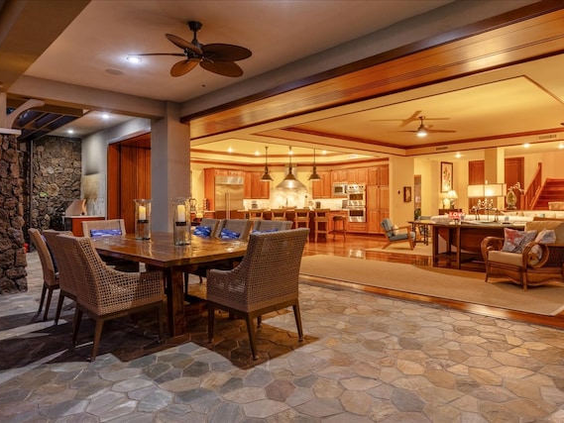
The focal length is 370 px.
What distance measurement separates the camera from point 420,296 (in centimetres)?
436

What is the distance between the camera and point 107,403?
210 cm

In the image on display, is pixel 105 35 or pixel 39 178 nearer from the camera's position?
pixel 105 35

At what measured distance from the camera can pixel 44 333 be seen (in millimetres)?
3255

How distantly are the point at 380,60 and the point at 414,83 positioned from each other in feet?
2.97

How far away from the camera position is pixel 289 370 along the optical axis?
2.52 meters

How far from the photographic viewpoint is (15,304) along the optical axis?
4229 mm

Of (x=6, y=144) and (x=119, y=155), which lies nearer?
(x=6, y=144)

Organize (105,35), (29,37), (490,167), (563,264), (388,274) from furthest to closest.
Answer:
(490,167) → (388,274) → (563,264) → (105,35) → (29,37)

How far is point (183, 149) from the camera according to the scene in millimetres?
6316

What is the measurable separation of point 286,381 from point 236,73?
2790 mm

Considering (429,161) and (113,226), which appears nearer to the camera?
(113,226)

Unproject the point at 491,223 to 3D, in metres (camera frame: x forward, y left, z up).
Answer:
(6.03, -3.37, -0.19)

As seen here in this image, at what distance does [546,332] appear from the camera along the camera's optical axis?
316 cm

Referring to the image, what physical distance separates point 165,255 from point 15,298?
9.54 ft

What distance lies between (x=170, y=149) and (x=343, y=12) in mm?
3803

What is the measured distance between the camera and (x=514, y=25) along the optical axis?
2.91 metres

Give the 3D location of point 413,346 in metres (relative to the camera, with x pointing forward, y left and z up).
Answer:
(2.90, -1.03, -1.05)

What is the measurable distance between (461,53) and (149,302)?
138 inches

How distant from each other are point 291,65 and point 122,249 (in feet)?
9.37

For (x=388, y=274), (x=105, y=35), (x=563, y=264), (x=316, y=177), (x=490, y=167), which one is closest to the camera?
(x=105, y=35)

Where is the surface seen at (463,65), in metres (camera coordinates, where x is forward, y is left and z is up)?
(3.78, -1.83, 1.47)

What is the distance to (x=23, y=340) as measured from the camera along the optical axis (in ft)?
10.1
